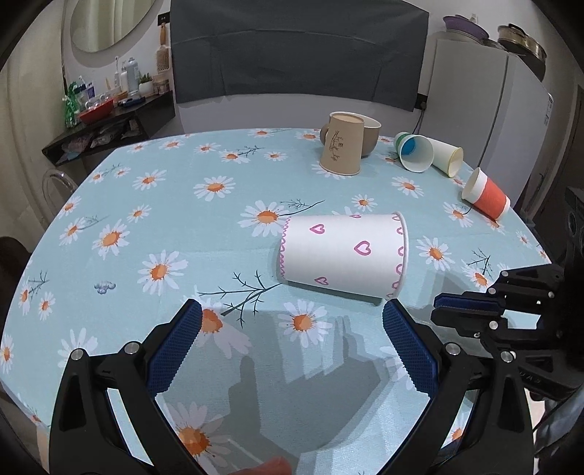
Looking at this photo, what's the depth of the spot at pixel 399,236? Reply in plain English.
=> Around 14.4 cm.
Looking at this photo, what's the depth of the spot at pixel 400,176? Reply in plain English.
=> Around 35.4 cm.
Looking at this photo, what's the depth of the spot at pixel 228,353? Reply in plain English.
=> Around 14.6 cm.
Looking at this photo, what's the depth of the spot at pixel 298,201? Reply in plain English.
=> Around 27.9 cm.
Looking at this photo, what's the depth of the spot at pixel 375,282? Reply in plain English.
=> Around 15.1 cm.
